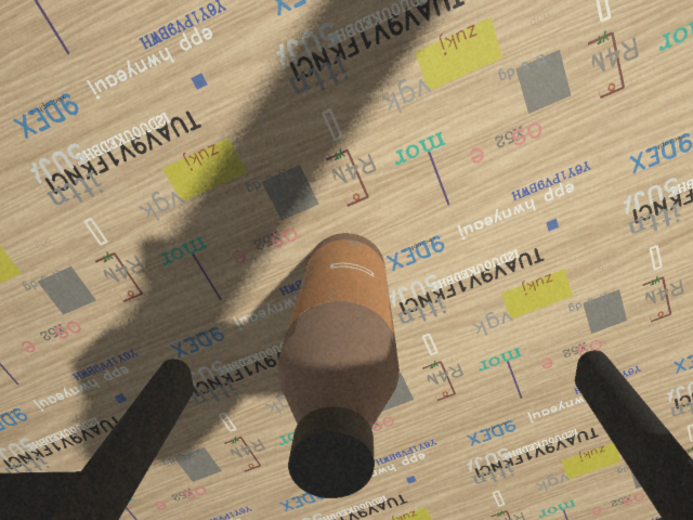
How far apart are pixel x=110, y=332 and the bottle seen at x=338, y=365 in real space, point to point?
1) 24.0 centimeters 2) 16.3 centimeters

1

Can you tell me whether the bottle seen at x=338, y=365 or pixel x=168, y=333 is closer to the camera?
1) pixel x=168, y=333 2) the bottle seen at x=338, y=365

2

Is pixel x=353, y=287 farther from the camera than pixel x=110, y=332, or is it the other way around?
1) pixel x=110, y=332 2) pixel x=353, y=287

1

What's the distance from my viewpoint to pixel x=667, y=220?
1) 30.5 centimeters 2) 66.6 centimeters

1

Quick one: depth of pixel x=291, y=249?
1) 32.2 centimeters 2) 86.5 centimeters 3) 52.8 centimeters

1

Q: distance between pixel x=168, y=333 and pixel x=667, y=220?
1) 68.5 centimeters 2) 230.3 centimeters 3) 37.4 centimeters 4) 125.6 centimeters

3

